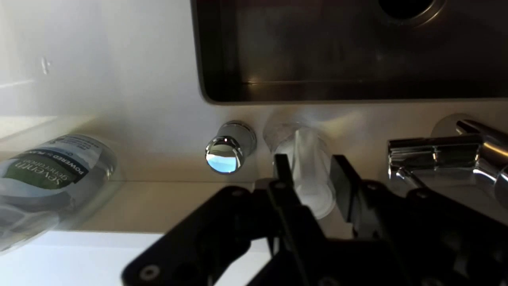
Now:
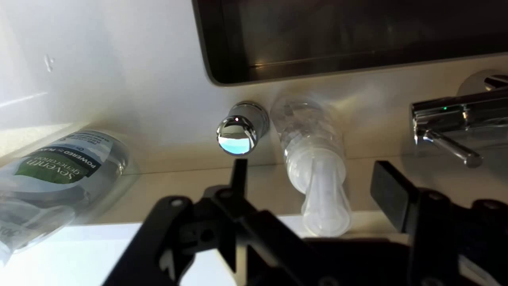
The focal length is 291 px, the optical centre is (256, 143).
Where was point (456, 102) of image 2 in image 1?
[428, 143]
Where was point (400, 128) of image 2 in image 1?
[376, 161]
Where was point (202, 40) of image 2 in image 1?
[199, 59]
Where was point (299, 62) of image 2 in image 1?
[290, 83]
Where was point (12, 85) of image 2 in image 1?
[5, 84]
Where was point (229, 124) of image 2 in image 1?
[218, 143]
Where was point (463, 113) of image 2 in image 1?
[433, 154]
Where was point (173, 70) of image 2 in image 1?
[168, 85]
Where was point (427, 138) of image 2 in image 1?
[399, 175]
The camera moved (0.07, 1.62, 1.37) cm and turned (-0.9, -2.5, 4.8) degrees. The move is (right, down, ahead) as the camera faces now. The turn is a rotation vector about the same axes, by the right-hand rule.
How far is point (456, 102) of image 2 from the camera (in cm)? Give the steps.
Match in image 1: (428, 143)
Lens distortion: small
Without the rotation = (428, 143) rotated by (0.9, 2.5, -4.8) degrees = (445, 123)
Parallax in y = 123 - 102 = 21 px
Pixels from centre = 123 - 143 = -20 px
Depth = (focal length × move down - pixels from centre × move ahead) / parallax = (291 × 1.62 - (-20) × 1.37) / 21 = (471.42 - (-27.4)) / 21 = 498.82 / 21 = 23.8 cm
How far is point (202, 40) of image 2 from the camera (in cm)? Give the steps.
Match in image 1: (199, 59)
Lens distortion: small
Without the rotation = (199, 59) rotated by (0.9, 2.5, -4.8) degrees = (205, 59)
Parallax in y = 59 - 40 = 19 px
Pixels from centre = 59 - 143 = -84 px
Depth = (focal length × move down - pixels from centre × move ahead) / parallax = (291 × 1.62 - (-84) × 1.37) / 19 = (471.42 - (-115.08)) / 19 = 586.5 / 19 = 30.9 cm
